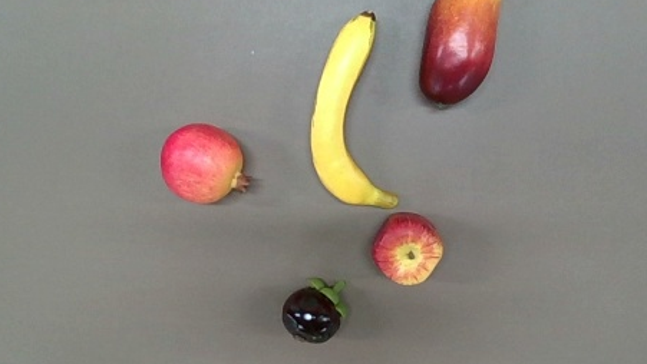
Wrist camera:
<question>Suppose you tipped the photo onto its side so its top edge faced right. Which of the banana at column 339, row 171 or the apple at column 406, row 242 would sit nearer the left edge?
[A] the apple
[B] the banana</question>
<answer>A</answer>
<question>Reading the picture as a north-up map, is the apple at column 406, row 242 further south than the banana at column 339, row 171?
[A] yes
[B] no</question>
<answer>A</answer>
